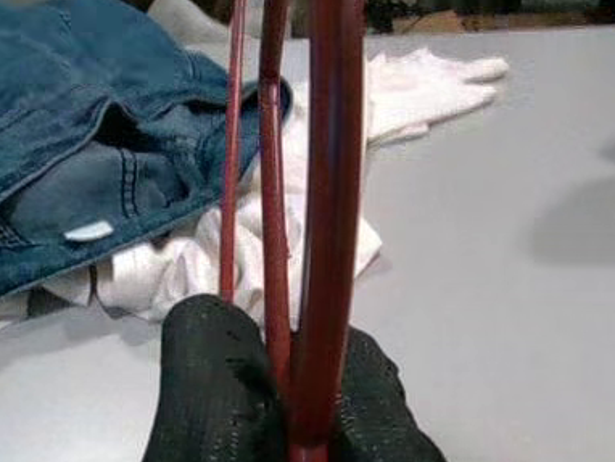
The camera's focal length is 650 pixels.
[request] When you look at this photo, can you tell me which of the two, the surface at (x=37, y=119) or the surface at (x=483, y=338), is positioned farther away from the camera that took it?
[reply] The surface at (x=37, y=119).
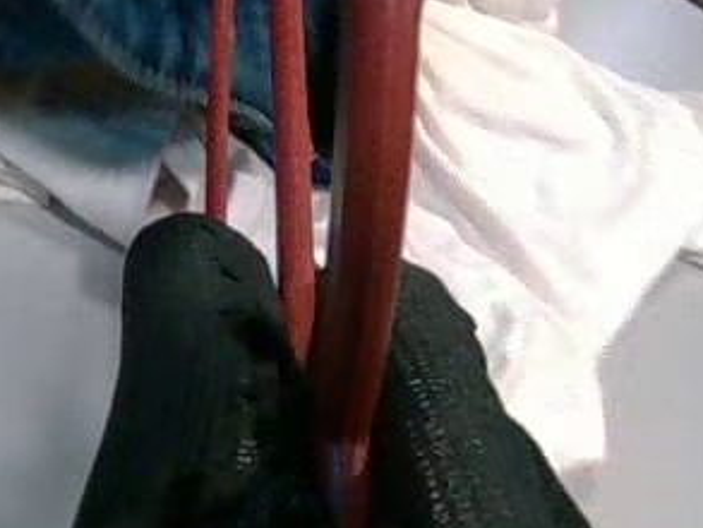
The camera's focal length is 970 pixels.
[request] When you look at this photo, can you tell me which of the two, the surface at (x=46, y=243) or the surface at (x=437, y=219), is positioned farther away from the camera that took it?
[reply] The surface at (x=437, y=219).
